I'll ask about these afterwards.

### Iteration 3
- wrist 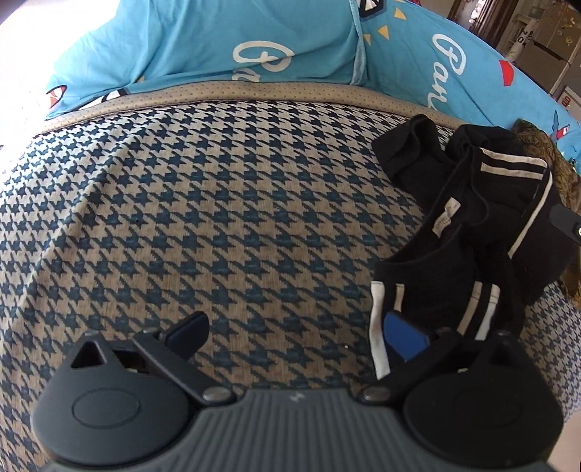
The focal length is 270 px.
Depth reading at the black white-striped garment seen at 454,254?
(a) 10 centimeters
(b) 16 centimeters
b
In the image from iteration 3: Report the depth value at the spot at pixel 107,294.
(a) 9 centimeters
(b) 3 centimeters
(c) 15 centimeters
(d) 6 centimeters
c
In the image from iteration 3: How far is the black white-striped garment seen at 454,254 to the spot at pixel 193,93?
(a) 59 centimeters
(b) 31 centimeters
b

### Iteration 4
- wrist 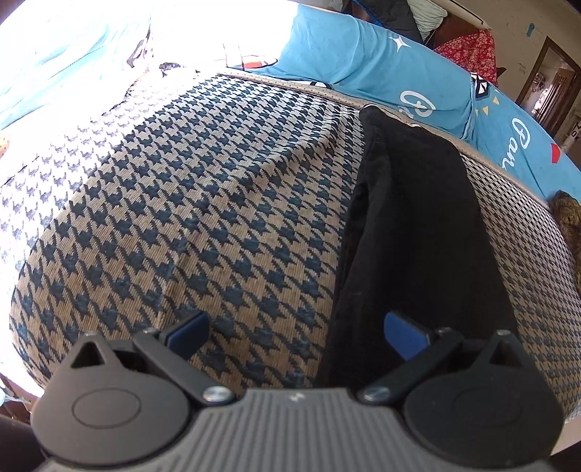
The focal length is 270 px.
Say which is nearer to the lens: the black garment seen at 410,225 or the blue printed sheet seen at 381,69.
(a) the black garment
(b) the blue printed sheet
a
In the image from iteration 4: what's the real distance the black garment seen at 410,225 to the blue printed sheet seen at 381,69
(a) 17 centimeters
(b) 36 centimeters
b
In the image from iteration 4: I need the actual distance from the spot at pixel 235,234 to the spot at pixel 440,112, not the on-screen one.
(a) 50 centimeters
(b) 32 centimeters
a
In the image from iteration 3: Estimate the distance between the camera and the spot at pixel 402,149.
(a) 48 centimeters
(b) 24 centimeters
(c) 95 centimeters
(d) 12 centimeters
b
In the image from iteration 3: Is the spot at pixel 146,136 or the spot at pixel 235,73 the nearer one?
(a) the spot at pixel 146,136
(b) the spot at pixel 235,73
a
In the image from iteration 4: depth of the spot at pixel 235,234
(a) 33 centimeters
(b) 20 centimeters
b
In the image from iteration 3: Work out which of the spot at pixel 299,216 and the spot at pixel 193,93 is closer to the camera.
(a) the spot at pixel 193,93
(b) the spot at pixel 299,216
b
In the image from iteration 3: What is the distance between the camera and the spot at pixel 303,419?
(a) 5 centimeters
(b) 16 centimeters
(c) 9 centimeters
a
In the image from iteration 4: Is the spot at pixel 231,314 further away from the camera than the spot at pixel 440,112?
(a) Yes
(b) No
b
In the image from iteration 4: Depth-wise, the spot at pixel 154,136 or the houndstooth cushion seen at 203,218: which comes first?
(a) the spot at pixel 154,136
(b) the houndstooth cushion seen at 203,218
b
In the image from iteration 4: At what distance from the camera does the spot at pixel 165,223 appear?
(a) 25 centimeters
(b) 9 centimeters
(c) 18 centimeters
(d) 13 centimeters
c
